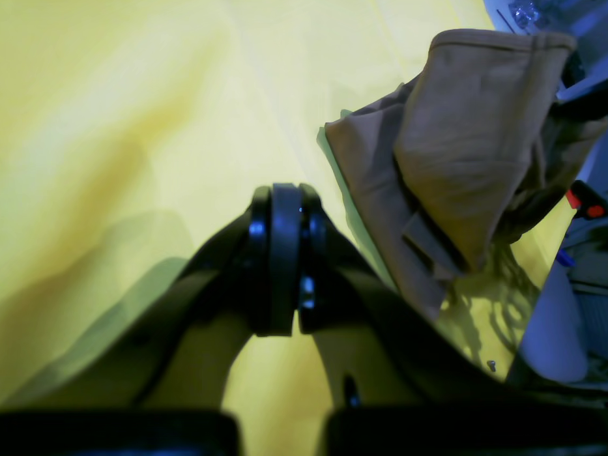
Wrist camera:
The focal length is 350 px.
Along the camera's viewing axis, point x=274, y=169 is 21.0 cm out.
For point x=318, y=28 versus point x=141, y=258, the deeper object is point x=318, y=28.
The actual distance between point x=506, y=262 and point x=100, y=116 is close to 39.5 cm.
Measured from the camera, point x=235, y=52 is 21.6 cm away.
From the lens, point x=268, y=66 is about 23.3 cm away.
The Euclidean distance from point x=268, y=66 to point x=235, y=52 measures 2.5 cm.
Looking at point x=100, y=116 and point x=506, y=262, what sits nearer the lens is point x=100, y=116.
